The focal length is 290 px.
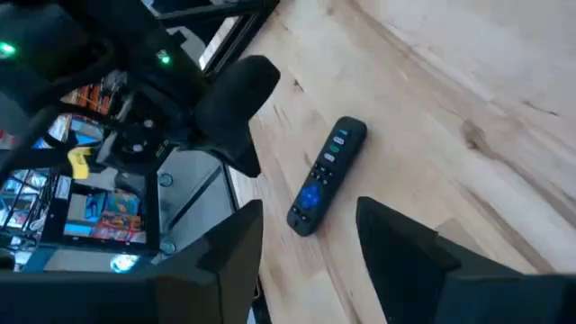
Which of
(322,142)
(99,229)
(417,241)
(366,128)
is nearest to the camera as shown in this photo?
(417,241)

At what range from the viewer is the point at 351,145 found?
0.30 metres

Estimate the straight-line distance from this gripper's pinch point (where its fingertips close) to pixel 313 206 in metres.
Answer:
0.20

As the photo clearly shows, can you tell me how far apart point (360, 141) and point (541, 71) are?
151 millimetres

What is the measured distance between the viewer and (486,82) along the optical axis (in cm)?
24.3

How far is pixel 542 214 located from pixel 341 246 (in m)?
0.16

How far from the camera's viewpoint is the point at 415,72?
29.4 cm

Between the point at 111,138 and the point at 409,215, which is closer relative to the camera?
the point at 111,138

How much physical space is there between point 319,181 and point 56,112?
0.757 feet

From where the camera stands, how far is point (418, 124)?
10.80 inches

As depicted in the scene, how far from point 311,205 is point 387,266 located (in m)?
0.23

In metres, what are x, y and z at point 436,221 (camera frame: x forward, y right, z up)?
(0.238, 0.124, -0.049)

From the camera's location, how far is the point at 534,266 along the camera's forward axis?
188 mm

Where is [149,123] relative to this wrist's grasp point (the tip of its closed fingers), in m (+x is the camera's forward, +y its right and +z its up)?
(0.103, -0.110, 0.046)

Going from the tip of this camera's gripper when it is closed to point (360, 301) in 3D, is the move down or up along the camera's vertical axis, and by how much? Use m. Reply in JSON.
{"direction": "down", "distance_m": 0.107}

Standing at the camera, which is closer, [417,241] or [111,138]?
[417,241]

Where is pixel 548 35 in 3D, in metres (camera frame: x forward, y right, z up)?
(0.222, 0.202, 0.097)

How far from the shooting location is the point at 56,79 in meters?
0.17

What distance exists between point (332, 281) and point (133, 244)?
7.149 feet

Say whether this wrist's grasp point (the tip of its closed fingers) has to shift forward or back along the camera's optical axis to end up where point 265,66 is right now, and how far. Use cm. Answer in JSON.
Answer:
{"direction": "forward", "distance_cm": 9.0}

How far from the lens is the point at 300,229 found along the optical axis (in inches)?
12.42

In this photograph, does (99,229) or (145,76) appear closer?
(145,76)

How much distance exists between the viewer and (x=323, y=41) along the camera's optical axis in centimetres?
41.2

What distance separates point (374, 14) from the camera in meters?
0.36

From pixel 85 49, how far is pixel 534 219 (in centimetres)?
31.3

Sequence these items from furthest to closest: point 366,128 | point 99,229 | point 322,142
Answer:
point 99,229
point 322,142
point 366,128

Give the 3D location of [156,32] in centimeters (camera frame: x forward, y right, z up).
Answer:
(21.4, -9.6, 9.5)
